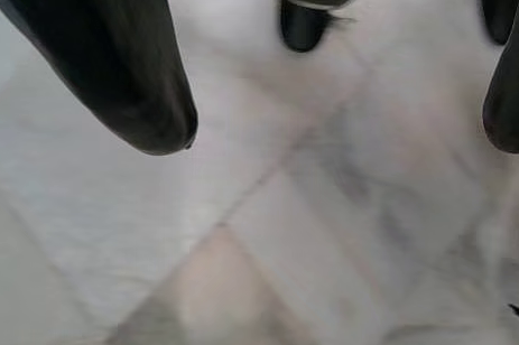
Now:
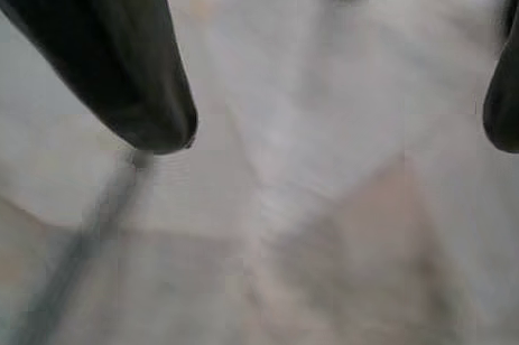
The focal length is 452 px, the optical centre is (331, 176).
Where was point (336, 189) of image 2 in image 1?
[160, 272]
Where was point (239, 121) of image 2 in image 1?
[36, 222]
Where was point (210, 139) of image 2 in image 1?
[7, 247]
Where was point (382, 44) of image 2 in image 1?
hidden
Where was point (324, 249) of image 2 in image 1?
[161, 333]
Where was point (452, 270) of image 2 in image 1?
[303, 324]
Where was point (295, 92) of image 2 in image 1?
[92, 182]
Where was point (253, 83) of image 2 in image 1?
[43, 180]
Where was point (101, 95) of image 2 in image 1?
on the gripper
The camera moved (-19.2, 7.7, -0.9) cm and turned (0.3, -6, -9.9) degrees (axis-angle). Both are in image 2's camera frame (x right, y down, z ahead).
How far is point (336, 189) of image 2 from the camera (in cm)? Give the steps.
In image 1: (160, 272)
Lens distortion: small
Corrected for the turn = (160, 272) rotated by (-0.3, 6, 9.9) degrees = (198, 245)
Shift in x = 198 − 336 = -138 px
Pixels from centre = 198 − 331 = -133 px
Depth = (focal length × move right − pixels from centre × move ahead) ÷ shift = (452 × (-19.2) − (-133) × (-0.9)) ÷ (-138) = (-8678.4 − 119.7) ÷ (-138) = -8798.1 ÷ (-138) = 63.8 cm
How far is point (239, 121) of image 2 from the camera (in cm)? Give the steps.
In image 1: (36, 222)
Lens distortion: small
Corrected for the turn = (36, 222) rotated by (-0.3, 6, 9.9) degrees = (96, 177)
Shift in x = 96 − 239 = -143 px
Pixels from centre = 96 − 331 = -235 px
Depth = (focal length × move right − pixels from centre × move ahead) ÷ shift = (452 × (-19.2) − (-235) × (-0.9)) ÷ (-143) = (-8678.4 − 211.5) ÷ (-143) = -8889.9 ÷ (-143) = 62.2 cm
